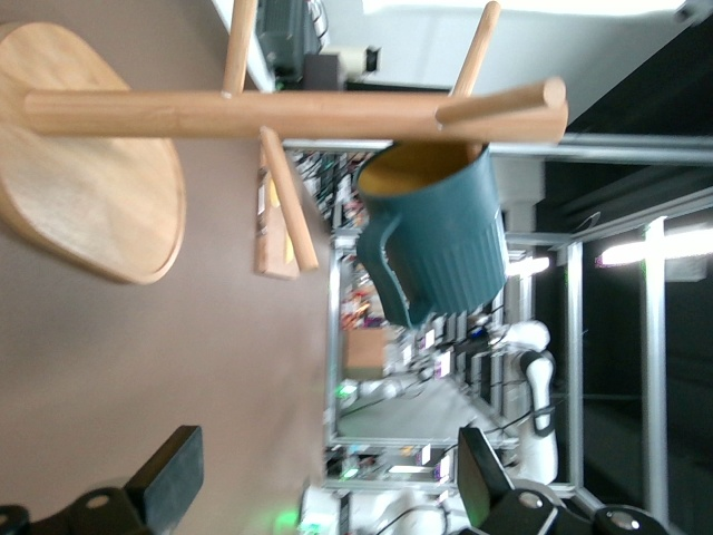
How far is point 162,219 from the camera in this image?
370mm

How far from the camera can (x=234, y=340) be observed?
614mm

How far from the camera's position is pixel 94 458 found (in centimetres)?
30.0

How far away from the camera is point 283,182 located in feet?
0.71

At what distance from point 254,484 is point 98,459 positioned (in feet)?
1.66

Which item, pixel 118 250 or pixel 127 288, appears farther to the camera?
pixel 127 288

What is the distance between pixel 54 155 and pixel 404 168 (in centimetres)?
20.3

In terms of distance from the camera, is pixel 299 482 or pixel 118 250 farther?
pixel 299 482

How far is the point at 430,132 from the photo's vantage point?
0.22m

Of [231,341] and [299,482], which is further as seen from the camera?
[299,482]

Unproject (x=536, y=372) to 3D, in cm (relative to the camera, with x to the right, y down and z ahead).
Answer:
(50.4, 28.7, 122.8)

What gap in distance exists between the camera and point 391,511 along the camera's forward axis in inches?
50.89

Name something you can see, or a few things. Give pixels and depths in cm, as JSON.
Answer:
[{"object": "central pole", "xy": [289, 114], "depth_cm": 21.9}]

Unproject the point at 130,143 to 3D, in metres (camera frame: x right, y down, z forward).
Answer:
(-0.171, -0.096, 0.319)

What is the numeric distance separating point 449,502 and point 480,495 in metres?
1.35

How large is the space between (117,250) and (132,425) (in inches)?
5.79

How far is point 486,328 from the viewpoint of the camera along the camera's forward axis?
1.31 m

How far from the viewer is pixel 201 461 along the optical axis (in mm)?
148
